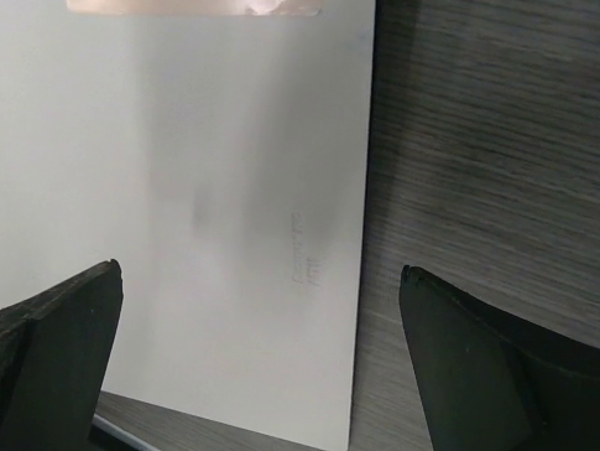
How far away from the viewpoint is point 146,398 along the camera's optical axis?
25.1 centimetres

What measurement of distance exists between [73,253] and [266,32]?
0.138m

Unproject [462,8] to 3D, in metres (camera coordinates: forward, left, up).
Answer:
(0.145, -0.048, 0.064)

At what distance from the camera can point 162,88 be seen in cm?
15.1

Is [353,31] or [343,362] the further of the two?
[343,362]

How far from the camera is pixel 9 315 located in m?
0.096

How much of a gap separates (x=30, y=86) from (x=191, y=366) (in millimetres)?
140

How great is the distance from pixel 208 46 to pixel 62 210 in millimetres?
104

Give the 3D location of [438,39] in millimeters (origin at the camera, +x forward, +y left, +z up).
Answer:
(151, -42, 57)

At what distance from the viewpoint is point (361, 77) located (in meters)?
0.135

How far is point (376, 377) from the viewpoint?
21.0cm

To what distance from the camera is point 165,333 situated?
0.221 m

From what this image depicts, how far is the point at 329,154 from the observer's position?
15.0 centimetres

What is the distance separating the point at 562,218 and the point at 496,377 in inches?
3.59

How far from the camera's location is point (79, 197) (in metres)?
0.190

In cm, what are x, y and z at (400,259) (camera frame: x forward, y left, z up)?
(18.5, -3.7, -1.3)

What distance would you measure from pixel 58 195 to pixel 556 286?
190 millimetres

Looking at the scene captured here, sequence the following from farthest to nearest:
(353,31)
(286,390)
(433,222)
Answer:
(286,390), (433,222), (353,31)

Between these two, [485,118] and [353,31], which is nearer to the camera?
[353,31]

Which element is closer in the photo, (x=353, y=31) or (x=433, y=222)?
(x=353, y=31)

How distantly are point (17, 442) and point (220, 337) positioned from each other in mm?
128

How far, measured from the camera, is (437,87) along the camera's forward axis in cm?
15.6

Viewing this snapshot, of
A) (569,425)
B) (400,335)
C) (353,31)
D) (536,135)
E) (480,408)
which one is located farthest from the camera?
(400,335)
